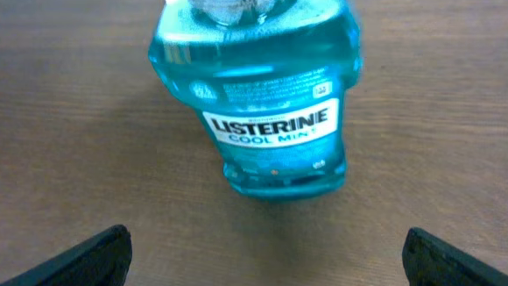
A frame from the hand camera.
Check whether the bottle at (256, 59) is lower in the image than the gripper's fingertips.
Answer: No.
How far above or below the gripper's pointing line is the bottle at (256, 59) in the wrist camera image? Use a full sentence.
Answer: The end-effector-frame vertical offset from the gripper line to the bottle comes out to 5.6 centimeters up.
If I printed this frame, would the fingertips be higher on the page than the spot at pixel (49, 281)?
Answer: Yes.
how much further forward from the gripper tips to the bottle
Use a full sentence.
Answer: The axial distance from the jaws to the bottle is 1.9 centimeters.
